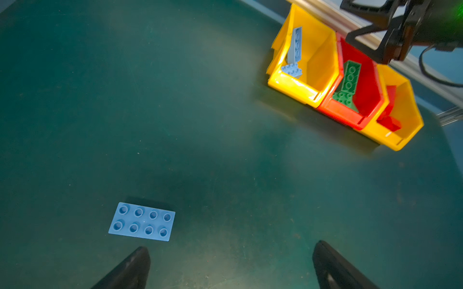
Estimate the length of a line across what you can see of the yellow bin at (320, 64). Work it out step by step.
Physical span ~ 17.3 cm
Edge pixels: (274, 41), (343, 76)
Span in pixels = sqrt((343 - 274)**2 + (76 - 41)**2) = 77 px
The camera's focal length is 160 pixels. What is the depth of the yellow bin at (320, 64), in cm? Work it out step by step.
Distance from the camera = focal length * physical span / span in pixels = 160 * 17.3 / 77 = 35.9 cm
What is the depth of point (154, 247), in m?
0.197
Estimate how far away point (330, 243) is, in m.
0.280
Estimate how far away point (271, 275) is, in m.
0.230
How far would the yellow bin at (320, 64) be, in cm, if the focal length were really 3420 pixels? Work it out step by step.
Distance from the camera = focal length * physical span / span in pixels = 3420 * 17.3 / 77 = 768.4 cm
